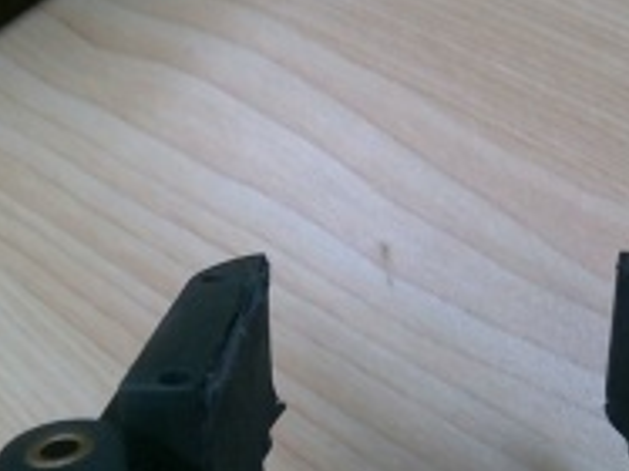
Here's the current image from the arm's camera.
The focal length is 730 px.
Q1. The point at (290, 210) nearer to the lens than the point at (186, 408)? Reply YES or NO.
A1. NO

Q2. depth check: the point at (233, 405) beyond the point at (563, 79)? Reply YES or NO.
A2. NO

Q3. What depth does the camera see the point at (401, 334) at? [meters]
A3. 0.132m

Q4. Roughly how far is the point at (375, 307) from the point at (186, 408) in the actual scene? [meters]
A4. 0.072m

